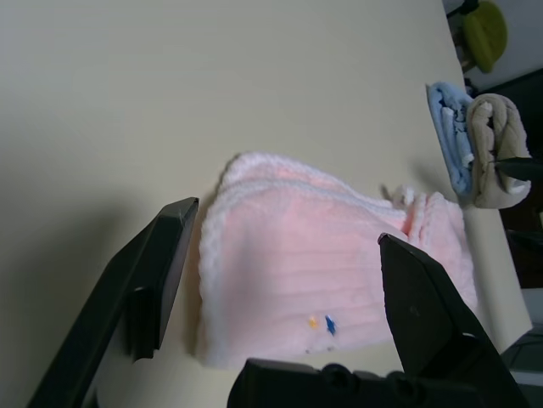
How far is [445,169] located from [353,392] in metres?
0.492

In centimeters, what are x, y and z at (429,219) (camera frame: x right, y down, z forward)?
(16.1, 1.4, 33.9)

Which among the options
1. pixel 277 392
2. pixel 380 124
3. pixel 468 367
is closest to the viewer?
pixel 277 392

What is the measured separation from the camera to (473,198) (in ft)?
1.572

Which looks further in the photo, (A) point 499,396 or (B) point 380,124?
(B) point 380,124

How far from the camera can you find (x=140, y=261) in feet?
0.280

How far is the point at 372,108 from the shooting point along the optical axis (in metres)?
0.384

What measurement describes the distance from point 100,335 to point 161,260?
0.083ft

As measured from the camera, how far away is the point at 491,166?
44.6 centimetres

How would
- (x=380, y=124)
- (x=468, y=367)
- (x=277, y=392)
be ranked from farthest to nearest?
(x=380, y=124) > (x=468, y=367) > (x=277, y=392)

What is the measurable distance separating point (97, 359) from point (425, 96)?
55.6cm

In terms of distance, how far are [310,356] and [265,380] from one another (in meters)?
0.172

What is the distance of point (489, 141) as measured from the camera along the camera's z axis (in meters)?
0.451

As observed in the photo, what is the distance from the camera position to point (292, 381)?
0.060 metres

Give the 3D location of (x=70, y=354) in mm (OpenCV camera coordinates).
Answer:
(-38, 28, 62)

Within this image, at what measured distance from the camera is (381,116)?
0.393 m

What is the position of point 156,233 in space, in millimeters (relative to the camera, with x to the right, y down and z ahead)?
(-33, 8, 96)

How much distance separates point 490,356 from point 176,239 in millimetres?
84

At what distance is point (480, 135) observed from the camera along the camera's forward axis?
0.455 m

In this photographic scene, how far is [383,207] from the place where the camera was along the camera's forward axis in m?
0.317

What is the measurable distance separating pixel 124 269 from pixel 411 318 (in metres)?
0.083

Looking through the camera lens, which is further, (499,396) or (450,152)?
(450,152)
